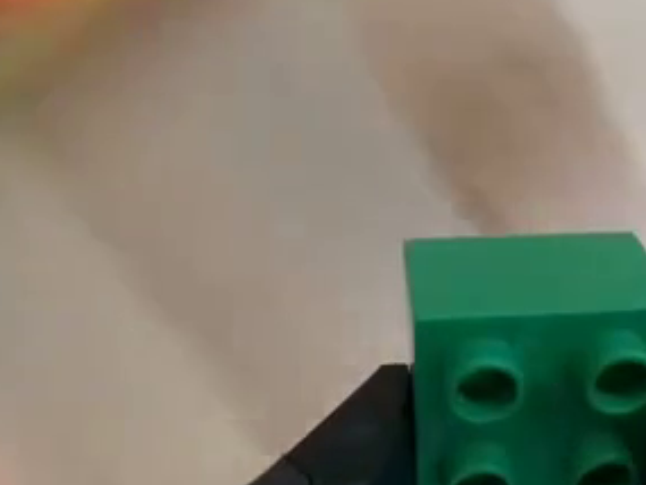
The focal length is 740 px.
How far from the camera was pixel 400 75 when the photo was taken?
0.190 meters

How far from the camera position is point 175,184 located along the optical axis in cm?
21.0

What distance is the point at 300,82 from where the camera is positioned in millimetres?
195

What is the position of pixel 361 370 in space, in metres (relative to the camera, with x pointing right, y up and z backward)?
(0.012, -0.038, -0.220)

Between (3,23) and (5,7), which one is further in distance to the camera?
(3,23)

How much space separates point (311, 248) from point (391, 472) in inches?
5.35

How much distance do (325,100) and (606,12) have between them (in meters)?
0.074

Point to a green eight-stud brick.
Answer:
(538, 443)

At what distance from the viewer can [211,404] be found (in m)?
0.231

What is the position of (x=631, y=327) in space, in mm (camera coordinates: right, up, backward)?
(37, -10, -84)

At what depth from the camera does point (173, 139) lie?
0.206 meters

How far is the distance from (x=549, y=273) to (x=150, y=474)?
0.186 m

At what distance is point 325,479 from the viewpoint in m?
0.069

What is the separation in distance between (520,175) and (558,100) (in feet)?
0.072

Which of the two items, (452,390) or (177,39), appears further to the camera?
(177,39)

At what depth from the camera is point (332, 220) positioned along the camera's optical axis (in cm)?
20.6

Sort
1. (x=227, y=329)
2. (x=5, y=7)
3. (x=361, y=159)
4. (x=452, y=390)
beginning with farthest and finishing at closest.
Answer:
(x=227, y=329), (x=361, y=159), (x=5, y=7), (x=452, y=390)

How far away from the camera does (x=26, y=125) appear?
0.211m
